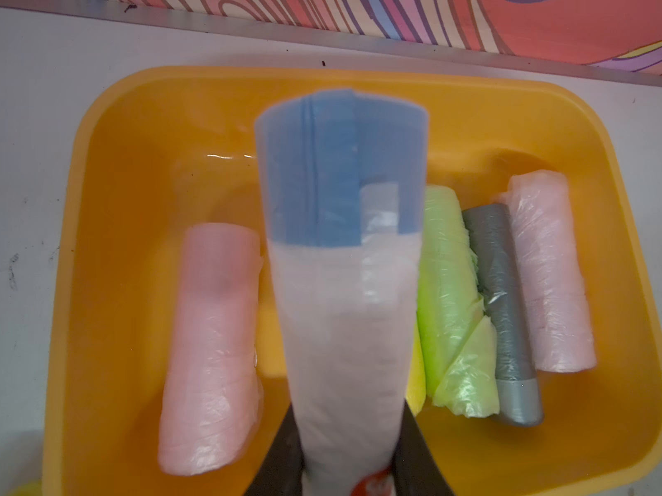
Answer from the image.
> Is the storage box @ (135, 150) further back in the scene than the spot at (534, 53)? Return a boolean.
False
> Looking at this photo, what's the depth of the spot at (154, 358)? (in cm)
19.6 cm
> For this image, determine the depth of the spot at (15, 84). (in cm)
22.7 cm
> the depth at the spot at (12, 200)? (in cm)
21.3 cm
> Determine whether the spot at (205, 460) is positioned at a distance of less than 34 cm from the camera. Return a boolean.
True
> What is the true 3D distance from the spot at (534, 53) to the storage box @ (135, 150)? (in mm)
415 mm
